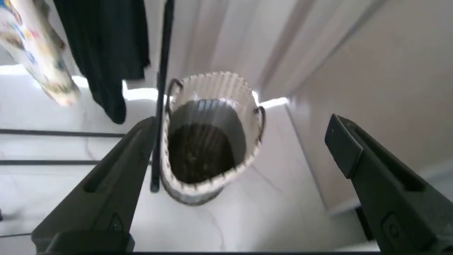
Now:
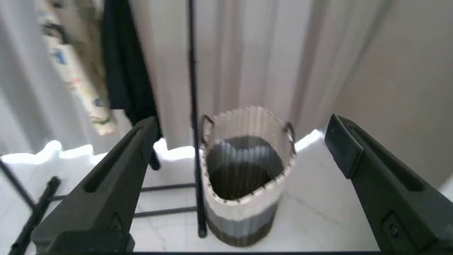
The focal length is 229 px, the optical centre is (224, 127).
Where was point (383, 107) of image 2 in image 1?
[353, 95]
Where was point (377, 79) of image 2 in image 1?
[357, 65]
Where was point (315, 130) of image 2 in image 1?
[282, 98]
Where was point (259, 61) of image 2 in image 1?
[246, 15]
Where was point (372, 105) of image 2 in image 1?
[343, 90]
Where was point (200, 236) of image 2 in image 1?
[152, 190]
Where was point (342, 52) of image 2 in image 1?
[334, 25]
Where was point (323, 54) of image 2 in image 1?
[314, 23]
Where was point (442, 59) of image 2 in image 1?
[422, 67]
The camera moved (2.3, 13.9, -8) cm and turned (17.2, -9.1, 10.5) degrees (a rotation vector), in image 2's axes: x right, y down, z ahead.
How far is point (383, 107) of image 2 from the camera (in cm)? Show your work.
Match in image 1: (353, 95)
Lens distortion: small
With the camera's turn undone = (353, 95) rotated by (-17.2, 9.1, -10.5) degrees = (401, 135)
Shift in y = 135 - 107 = 28 px
Pixels from centre = 135 - 127 = 8 px
Depth = (focal length * move down - pixels from centre * move ahead) / shift = (229 * 13.9 - 8 * (-8)) / 28 = (3183.1 - (-64)) / 28 = 3247.1 / 28 = 116.0 cm
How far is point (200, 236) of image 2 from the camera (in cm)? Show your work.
Match in image 1: (152, 190)
Lens distortion: small
With the camera's turn undone = (152, 190) rotated by (-17.2, 9.1, -10.5) degrees = (203, 280)
Shift in y = 280 - 236 = 44 px
Pixels from centre = 280 - 127 = 153 px
Depth = (focal length * move down - pixels from centre * move ahead) / shift = (229 * 13.9 - 153 * (-8)) / 44 = (3183.1 - (-1224)) / 44 = 4407.1 / 44 = 100.2 cm
